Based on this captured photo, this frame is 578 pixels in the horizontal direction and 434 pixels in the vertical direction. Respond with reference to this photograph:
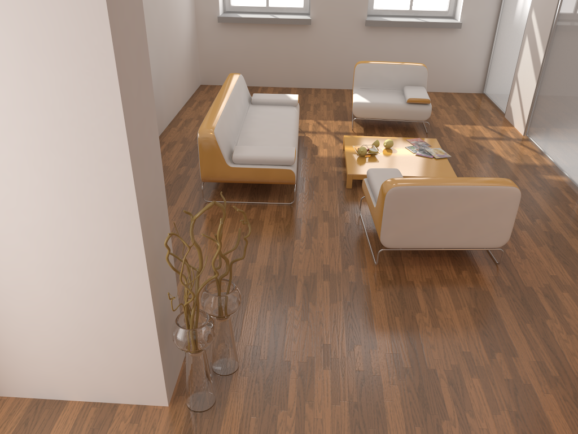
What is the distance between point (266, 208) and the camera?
14.1 ft

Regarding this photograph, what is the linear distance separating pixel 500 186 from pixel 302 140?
9.24ft

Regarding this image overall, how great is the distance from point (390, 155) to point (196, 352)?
3.30 metres

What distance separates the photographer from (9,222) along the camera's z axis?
202 centimetres

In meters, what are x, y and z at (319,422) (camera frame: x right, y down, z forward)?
(0.15, 1.00, 2.44)

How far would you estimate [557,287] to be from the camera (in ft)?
11.2

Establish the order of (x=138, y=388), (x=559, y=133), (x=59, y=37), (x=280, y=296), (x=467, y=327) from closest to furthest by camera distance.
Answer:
(x=59, y=37), (x=138, y=388), (x=467, y=327), (x=280, y=296), (x=559, y=133)

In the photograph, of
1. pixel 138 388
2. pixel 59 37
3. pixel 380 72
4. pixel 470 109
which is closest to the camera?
pixel 59 37

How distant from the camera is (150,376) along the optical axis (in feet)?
7.91

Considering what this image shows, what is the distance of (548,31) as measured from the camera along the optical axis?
542 centimetres

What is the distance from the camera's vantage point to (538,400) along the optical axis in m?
2.58

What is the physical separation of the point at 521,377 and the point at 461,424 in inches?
20.2

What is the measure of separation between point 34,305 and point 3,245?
1.05 ft

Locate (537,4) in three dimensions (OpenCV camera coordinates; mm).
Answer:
(2841, -2428, 5719)

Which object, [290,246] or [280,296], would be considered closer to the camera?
[280,296]

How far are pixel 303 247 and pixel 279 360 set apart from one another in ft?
3.83

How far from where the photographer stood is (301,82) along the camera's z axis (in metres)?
7.61

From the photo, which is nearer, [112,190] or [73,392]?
[112,190]

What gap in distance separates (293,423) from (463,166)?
11.8 ft

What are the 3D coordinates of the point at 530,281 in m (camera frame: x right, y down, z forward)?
(1.67, 0.44, 3.46)

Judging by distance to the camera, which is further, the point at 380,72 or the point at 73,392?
the point at 380,72

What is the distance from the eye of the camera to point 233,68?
7570mm

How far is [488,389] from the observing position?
264 cm
